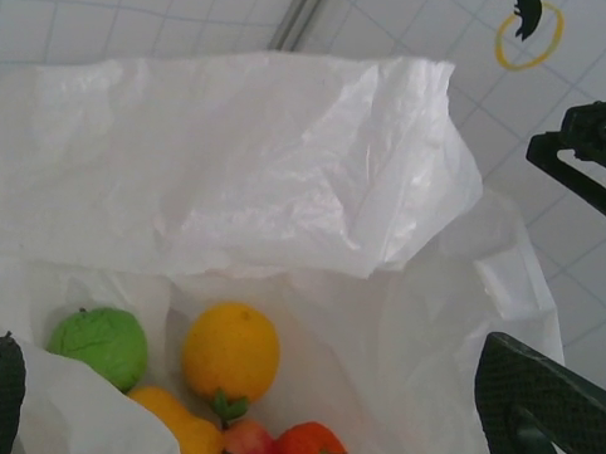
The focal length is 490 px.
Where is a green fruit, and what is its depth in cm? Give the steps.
Position in the image: (103, 337)
Edge pixels: (65, 318), (146, 363)
Size in pixels = sqrt((146 - 65)**2 + (363 - 318)**2) = 93 px
Actual size ~ 6.6 cm
Distance from the camera = focal length * actual size / size in pixels = 490 * 6.6 / 93 = 34.8 cm
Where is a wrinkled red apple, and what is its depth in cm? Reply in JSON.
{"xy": [249, 453], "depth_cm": 32.6}
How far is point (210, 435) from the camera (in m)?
0.311
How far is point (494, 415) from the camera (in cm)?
8.8
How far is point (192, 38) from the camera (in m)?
0.692
